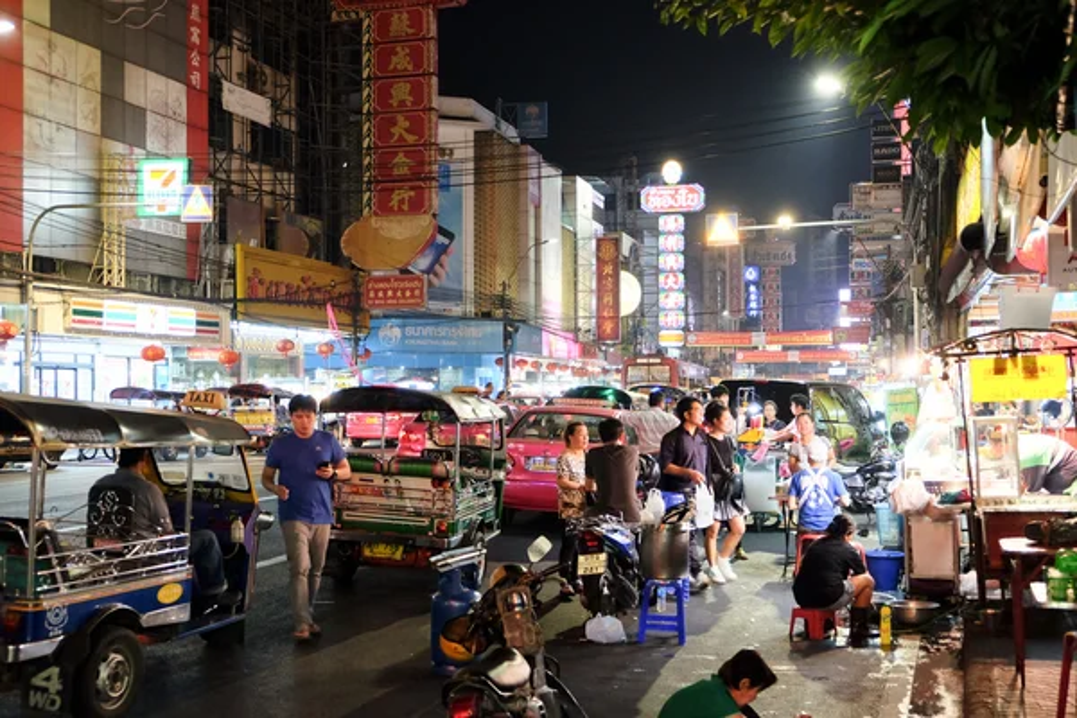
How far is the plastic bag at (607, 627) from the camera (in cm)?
840.6
